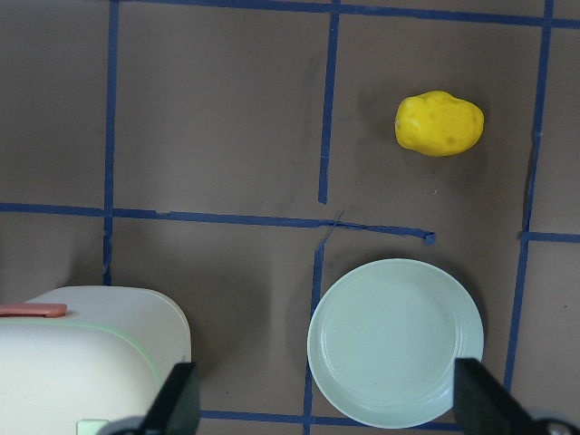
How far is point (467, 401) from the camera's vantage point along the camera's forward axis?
0.135m

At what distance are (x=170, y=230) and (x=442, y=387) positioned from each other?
0.361 metres

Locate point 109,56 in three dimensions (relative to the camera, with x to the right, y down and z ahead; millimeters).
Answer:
(-205, -174, 459)

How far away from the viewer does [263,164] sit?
470 millimetres

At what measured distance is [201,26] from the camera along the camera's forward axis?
1.496 feet

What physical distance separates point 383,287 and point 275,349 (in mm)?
146

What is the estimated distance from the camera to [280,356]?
492mm

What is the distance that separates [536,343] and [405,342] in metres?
0.158

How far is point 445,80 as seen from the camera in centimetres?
46.1

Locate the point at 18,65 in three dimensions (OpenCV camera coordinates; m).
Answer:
(-0.306, -0.165, 0.460)

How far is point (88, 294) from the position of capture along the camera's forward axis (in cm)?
42.3

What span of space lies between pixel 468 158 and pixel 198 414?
41.6 cm

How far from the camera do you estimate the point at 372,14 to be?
0.455 metres

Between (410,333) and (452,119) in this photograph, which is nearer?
(452,119)

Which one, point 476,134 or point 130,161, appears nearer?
point 476,134

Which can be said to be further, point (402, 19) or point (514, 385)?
point (514, 385)

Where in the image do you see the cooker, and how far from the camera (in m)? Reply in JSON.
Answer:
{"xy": [91, 363], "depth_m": 0.309}

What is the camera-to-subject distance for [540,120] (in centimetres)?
46.5
